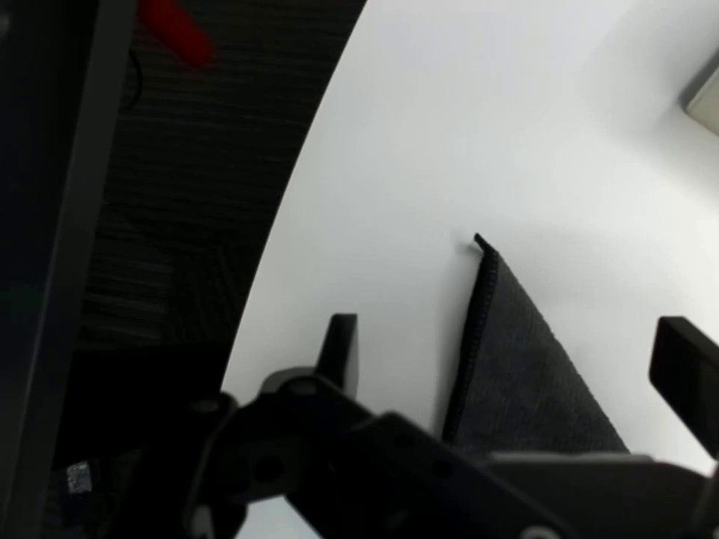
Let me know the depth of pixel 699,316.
It's about 8.5 inches away.
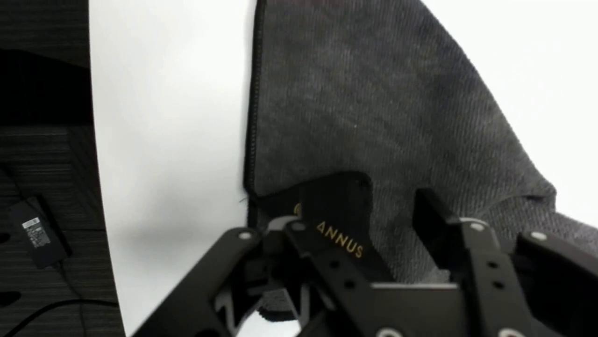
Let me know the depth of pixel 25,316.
It's about 42.7 inches away.
